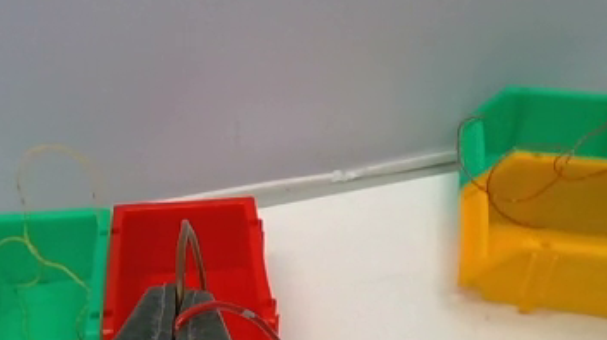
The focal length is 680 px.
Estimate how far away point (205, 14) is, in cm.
58.6
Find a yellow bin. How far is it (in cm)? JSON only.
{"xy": [533, 256], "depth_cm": 51.0}
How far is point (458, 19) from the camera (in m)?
0.641
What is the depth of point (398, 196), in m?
0.677
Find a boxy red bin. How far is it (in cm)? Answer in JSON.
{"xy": [227, 225], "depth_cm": 56.4}
